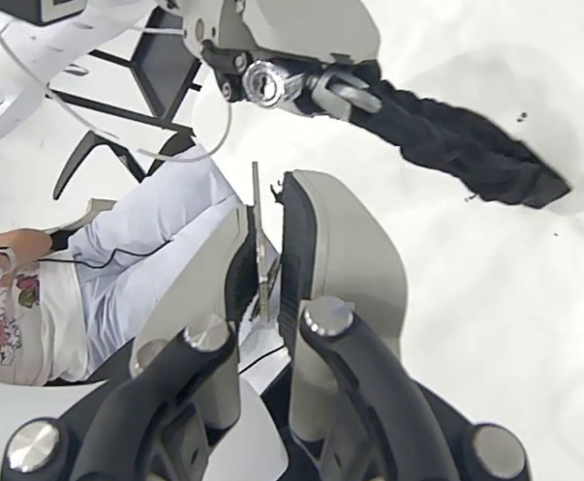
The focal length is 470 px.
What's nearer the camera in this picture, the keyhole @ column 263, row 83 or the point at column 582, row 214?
the keyhole @ column 263, row 83
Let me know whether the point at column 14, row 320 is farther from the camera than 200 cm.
no
